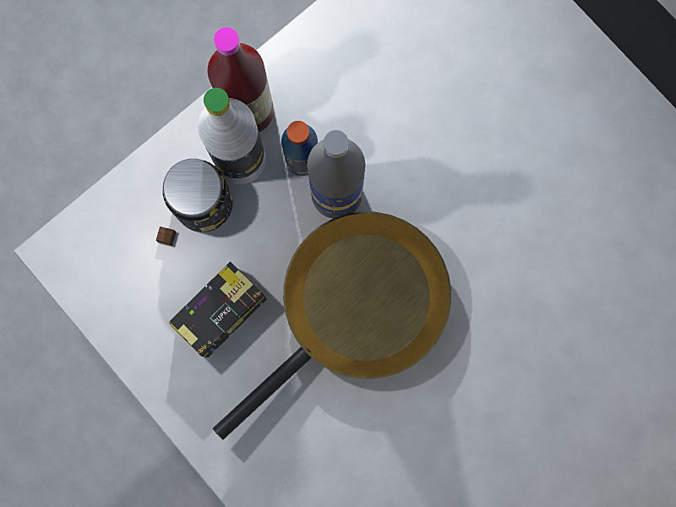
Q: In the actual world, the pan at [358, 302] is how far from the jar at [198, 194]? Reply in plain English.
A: Just about 0.28 meters.
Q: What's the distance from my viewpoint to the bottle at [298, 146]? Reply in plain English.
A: Close to 1.36 meters.
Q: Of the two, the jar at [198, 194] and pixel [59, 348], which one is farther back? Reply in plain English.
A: Pixel [59, 348] is the farther one.
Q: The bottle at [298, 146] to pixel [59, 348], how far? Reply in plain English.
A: Around 1.14 meters, point to point.
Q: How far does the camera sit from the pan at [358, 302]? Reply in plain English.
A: Around 1.46 meters.
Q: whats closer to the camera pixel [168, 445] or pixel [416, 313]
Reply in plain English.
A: The closer one is pixel [416, 313].
